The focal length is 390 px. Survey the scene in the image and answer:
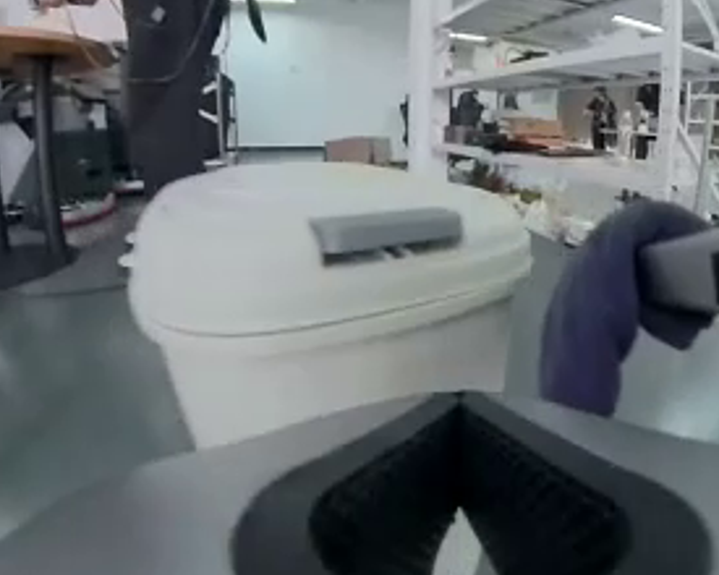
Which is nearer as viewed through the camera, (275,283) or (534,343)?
(275,283)

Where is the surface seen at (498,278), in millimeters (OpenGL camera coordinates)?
(66, 3, -183)

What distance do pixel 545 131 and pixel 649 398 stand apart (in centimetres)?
182.5

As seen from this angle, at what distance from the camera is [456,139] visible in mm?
2343

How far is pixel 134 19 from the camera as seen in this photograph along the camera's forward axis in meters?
0.996

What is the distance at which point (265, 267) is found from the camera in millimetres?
152

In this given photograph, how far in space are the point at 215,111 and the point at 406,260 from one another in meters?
2.741

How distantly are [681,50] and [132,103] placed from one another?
1676 millimetres

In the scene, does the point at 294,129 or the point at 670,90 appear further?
the point at 294,129

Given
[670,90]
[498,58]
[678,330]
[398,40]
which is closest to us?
[678,330]

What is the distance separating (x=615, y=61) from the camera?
3.250 ft

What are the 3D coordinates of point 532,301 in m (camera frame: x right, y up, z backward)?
(0.442, -0.050, -0.970)

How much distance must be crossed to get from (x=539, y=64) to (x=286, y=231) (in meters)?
1.618

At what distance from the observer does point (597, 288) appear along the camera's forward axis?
14.9cm

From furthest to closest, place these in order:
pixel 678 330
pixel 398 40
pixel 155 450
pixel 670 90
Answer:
1. pixel 398 40
2. pixel 670 90
3. pixel 155 450
4. pixel 678 330

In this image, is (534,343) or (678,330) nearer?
(678,330)

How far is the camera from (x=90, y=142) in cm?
188.7

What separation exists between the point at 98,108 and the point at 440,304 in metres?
2.470

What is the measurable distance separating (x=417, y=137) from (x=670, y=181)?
2004 millimetres

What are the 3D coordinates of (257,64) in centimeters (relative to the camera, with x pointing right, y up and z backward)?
(-159.6, 311.4, -513.4)

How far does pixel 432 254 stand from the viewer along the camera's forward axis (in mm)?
166

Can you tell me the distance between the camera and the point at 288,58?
5.167 m

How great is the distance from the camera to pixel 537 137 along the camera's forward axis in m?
1.937
